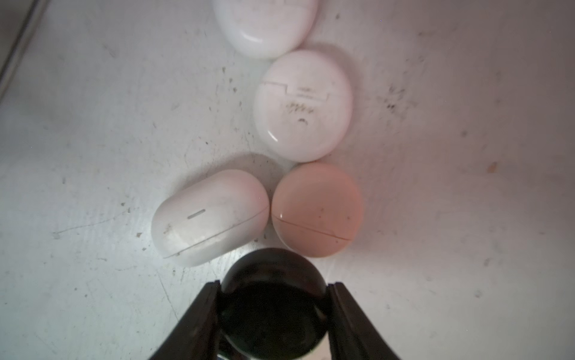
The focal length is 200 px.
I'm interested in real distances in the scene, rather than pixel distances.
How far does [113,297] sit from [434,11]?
0.25 meters

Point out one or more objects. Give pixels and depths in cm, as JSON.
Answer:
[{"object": "round white case", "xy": [303, 105], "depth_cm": 9.3}, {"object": "held black case", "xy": [274, 315], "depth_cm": 7.5}, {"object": "oval white case", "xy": [210, 218], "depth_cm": 10.2}]

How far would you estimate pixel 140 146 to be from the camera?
0.387ft

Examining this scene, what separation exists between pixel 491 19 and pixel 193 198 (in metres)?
0.18

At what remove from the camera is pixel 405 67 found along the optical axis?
0.358ft

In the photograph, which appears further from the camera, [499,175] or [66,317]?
[66,317]

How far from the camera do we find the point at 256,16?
0.09 meters

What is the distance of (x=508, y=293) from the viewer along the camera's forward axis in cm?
13.1

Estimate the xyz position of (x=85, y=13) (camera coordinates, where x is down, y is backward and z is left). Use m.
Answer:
(-0.082, -0.106, 0.102)

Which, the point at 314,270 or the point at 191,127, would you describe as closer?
the point at 314,270

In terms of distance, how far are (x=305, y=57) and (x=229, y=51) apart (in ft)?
0.14

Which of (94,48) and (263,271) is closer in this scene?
(263,271)

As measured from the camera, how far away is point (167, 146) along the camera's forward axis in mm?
118

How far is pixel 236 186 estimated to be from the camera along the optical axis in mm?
103

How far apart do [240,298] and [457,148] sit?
13.7 centimetres

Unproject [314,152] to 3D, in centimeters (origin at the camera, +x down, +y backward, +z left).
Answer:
(-1.2, -10.0, -1.8)

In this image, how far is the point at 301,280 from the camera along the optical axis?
3.08 inches

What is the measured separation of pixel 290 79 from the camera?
3.63 inches
